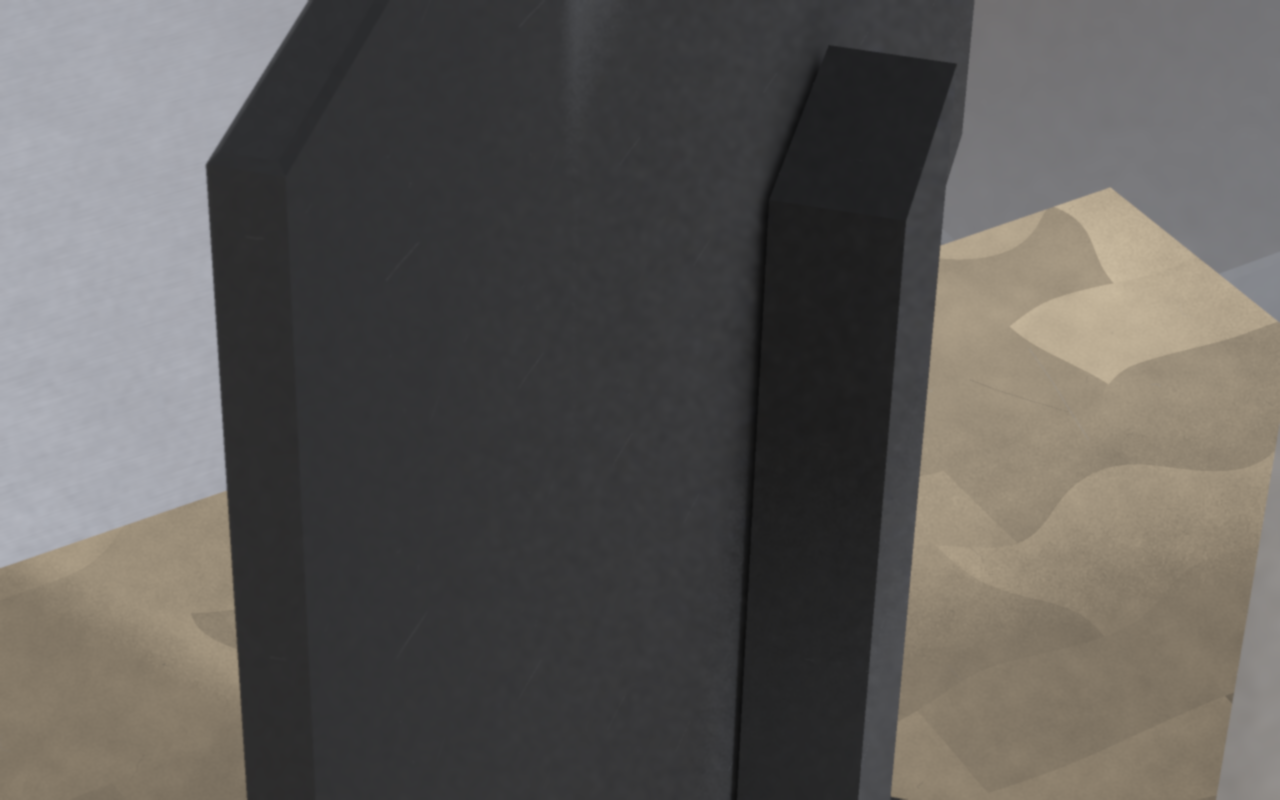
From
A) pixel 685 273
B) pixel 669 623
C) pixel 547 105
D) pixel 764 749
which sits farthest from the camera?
pixel 764 749

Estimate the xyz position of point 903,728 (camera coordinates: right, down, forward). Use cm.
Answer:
(7.0, 8.8, 92.3)

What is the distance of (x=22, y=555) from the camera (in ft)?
7.68

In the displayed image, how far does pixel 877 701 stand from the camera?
710 millimetres

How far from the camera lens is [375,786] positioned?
404mm

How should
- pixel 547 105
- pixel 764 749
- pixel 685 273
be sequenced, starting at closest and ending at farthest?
pixel 547 105 < pixel 685 273 < pixel 764 749

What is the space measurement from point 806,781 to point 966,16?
0.951 feet

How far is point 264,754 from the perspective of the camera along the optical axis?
37.6 centimetres

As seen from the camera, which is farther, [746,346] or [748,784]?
[748,784]

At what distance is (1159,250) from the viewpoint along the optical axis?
1104 mm

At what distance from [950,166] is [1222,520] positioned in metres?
0.14

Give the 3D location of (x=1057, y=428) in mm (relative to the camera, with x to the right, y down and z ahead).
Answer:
(124, 8, 1029)

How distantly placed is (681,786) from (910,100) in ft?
0.44

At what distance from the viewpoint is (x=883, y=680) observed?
0.71 meters

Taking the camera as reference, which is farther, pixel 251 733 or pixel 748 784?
pixel 748 784

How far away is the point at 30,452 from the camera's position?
2.43 metres

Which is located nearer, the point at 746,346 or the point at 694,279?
the point at 694,279

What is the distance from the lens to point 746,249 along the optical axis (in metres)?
0.61

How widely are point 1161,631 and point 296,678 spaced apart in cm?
61.7

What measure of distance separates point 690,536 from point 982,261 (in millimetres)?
506

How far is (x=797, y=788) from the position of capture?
70.6cm

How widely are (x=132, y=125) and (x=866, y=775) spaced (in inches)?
83.61

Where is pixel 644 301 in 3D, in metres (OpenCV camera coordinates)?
(0.001, -0.015, 0.525)
